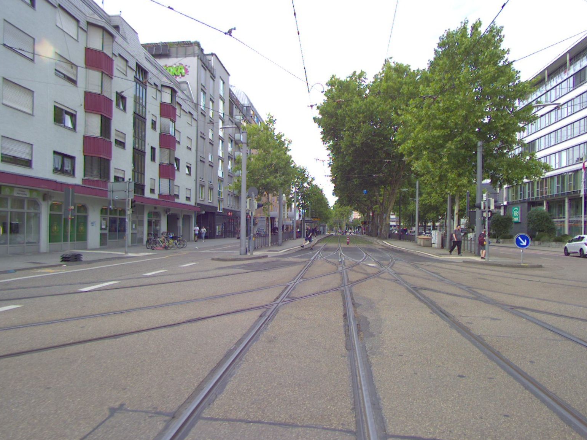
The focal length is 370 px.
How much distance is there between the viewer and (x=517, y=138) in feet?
83.0

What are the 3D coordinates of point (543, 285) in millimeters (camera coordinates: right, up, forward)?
(6664, -1696, 10360)

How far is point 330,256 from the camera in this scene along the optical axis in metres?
18.7

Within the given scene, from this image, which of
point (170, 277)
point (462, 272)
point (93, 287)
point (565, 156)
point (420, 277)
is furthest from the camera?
point (565, 156)

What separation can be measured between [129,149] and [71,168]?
23.4ft

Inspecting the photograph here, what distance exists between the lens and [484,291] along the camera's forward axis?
9.14 metres

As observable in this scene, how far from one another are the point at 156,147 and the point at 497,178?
28.1 m

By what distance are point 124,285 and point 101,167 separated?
63.7ft

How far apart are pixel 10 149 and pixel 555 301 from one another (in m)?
22.9

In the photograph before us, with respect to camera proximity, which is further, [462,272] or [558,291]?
[462,272]

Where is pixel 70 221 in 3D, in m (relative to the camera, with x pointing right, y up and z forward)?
(-14.03, -0.08, 22.85)

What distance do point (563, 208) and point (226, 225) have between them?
159 feet

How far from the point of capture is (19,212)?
66.4ft

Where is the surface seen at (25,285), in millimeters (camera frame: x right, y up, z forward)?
(-6046, -1426, 8125)

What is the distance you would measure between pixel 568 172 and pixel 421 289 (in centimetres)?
5602

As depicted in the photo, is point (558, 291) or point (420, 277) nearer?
point (558, 291)

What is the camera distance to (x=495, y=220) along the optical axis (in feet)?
188

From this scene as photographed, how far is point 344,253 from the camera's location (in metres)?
21.2

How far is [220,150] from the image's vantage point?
54602mm

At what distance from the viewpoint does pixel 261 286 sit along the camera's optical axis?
8943mm

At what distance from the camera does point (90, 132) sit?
24.0m

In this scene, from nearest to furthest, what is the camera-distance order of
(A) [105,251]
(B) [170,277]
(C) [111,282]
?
(C) [111,282]
(B) [170,277]
(A) [105,251]

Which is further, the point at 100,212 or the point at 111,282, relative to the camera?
the point at 100,212
